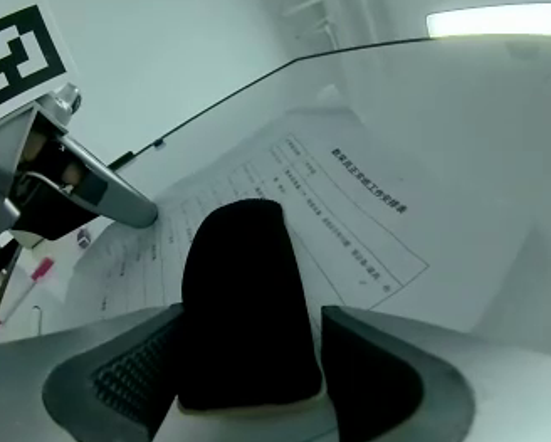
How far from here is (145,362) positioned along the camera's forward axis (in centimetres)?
7.2

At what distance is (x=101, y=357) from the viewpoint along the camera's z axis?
5.3 cm

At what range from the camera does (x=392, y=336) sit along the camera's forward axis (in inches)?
2.73

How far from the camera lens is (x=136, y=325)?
79mm

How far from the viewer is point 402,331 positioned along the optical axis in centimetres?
7.1
